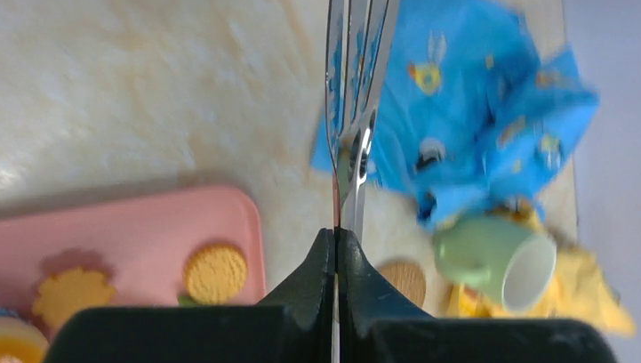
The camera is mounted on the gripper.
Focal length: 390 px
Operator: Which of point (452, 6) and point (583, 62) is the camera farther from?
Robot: point (583, 62)
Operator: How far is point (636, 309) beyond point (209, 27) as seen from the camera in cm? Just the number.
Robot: 33.2
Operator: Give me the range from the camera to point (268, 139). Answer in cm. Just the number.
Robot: 30.5
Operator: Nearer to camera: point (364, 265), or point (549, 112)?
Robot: point (364, 265)
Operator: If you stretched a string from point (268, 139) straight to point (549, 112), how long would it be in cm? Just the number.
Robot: 22.9
